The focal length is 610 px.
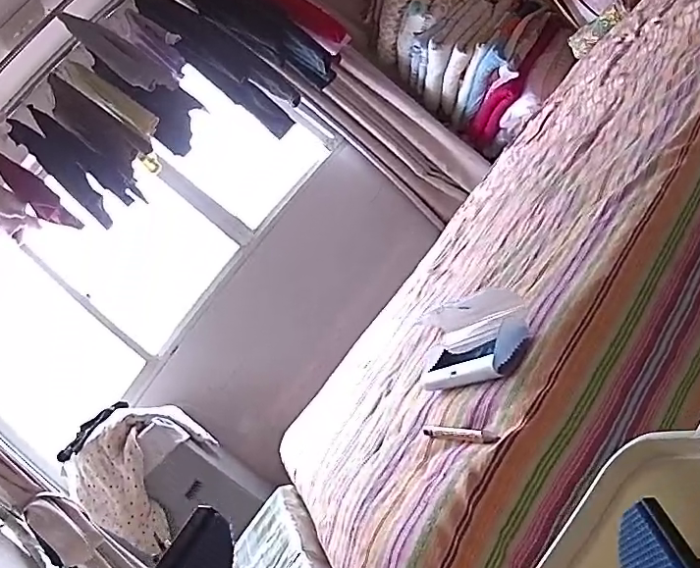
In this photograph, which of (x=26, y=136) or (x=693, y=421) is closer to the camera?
(x=693, y=421)

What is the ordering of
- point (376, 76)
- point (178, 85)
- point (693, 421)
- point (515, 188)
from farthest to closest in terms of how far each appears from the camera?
point (376, 76) > point (178, 85) > point (515, 188) > point (693, 421)

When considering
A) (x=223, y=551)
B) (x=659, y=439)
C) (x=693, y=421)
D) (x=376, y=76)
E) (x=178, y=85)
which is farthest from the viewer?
(x=376, y=76)

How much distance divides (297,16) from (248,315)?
1.451 m

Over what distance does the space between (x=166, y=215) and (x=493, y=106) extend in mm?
1700

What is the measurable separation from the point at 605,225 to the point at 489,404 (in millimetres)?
207

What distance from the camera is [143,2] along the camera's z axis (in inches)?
98.01

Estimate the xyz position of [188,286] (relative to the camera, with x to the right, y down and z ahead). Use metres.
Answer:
(-0.814, 0.004, 2.984)

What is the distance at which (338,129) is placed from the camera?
10.004 ft

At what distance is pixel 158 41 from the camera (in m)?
2.464

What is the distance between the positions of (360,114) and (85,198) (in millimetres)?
1391

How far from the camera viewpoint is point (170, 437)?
223.9 cm

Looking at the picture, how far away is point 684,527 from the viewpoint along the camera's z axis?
245mm

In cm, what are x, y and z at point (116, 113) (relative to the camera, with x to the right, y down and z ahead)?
(-98.6, -72.5, 233.5)

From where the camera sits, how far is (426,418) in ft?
1.883

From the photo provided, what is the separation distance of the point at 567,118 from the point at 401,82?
6.203 ft

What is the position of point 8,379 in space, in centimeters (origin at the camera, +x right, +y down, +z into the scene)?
(-172.8, 42.1, 265.9)

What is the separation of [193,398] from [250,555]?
1978 millimetres

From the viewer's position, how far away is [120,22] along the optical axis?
2.533m

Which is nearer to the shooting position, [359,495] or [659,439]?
[659,439]

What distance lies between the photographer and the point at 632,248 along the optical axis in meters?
0.451

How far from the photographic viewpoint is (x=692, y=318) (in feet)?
1.381

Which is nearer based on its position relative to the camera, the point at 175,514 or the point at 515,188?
the point at 515,188
